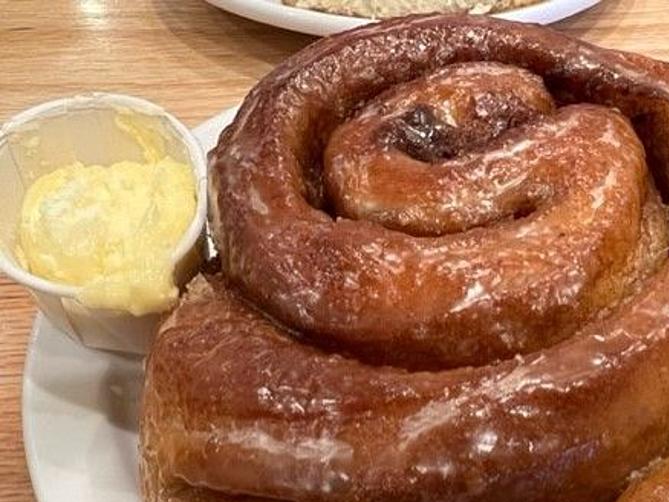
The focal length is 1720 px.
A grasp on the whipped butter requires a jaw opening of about 2 in.
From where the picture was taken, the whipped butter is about 17 in away.
